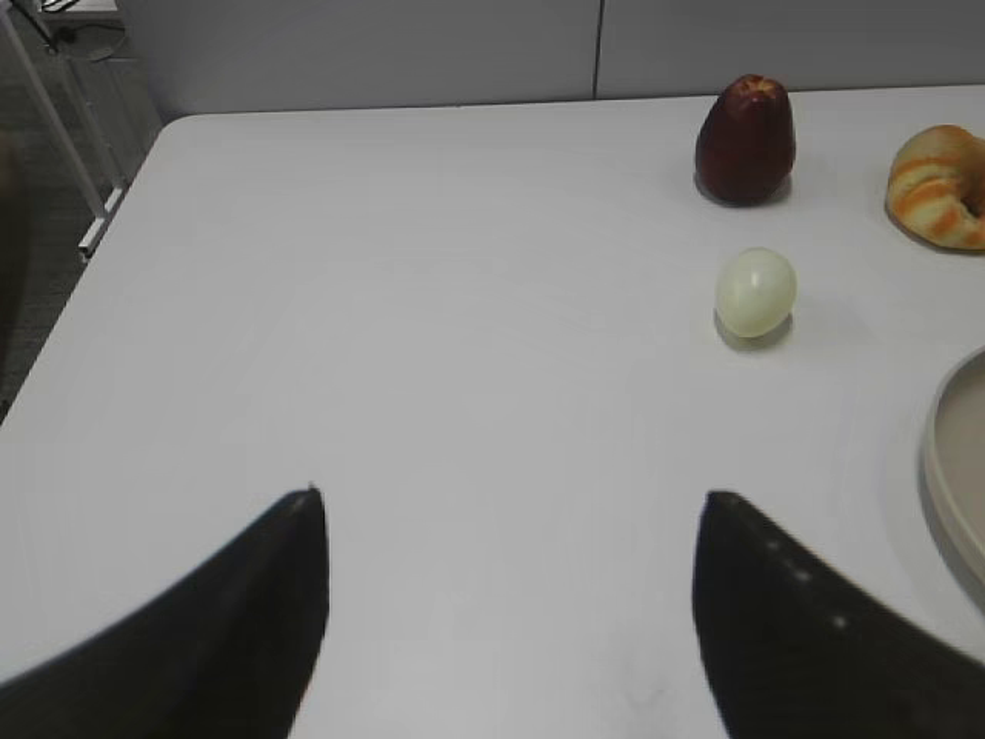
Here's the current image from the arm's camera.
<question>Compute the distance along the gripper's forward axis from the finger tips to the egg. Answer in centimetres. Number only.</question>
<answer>31.8</answer>
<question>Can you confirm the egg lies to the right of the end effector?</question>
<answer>Yes</answer>
